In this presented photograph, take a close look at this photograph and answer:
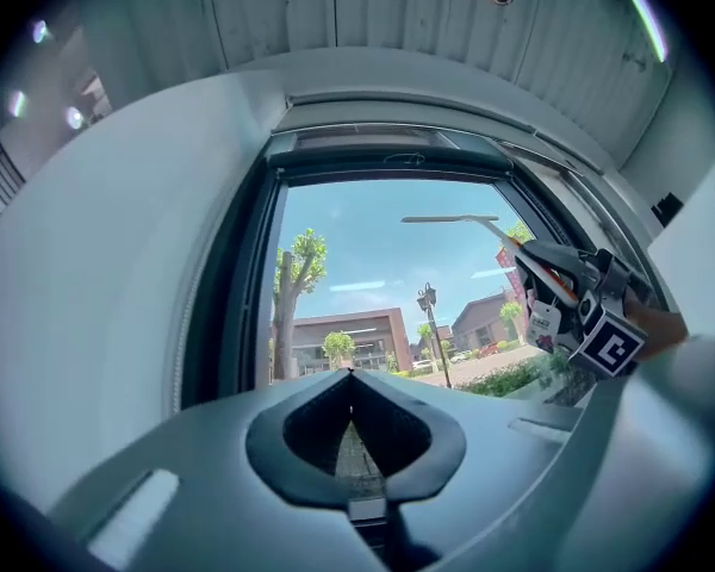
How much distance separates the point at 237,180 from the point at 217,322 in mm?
309

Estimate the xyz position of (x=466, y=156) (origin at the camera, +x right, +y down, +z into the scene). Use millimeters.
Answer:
(344, -403, 441)

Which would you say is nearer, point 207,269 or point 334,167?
point 207,269

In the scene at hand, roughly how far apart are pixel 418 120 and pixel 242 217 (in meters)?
0.64

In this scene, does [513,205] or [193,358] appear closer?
[193,358]

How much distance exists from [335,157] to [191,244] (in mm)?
398

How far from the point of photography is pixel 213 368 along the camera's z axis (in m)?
0.18

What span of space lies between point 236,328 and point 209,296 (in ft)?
0.19

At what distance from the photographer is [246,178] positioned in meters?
0.33

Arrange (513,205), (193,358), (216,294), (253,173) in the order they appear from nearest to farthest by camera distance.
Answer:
1. (193,358)
2. (216,294)
3. (253,173)
4. (513,205)

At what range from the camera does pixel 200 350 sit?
0.564ft

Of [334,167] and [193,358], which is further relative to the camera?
[334,167]

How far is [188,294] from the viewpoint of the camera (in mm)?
188

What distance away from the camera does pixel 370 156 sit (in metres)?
0.42

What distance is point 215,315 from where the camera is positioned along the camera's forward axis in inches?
8.16

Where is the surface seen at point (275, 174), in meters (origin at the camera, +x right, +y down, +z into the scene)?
(-0.208, -0.286, 0.392)

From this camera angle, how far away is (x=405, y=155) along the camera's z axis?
418 mm

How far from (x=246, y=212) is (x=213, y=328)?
0.763ft

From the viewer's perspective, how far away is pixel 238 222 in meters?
0.29

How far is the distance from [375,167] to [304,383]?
50.4 centimetres

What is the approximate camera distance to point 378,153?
1.365 feet

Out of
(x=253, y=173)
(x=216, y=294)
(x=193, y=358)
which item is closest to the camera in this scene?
(x=193, y=358)

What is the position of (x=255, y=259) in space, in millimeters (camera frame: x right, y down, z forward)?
(-172, -45, 278)
